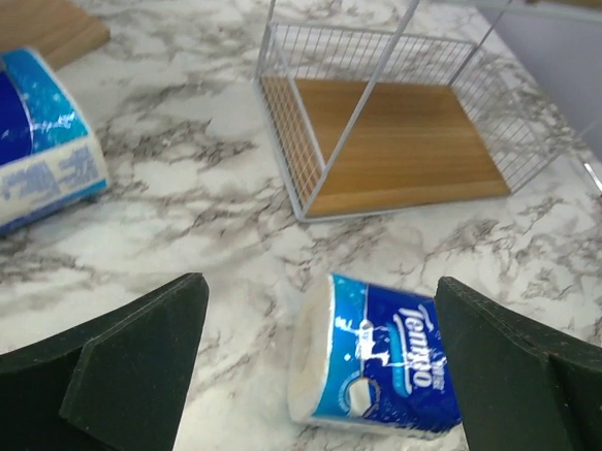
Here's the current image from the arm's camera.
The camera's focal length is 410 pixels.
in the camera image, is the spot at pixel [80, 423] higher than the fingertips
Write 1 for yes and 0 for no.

0

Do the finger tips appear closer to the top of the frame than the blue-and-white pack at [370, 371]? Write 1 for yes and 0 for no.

1

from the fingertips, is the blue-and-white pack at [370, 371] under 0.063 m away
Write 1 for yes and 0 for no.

0

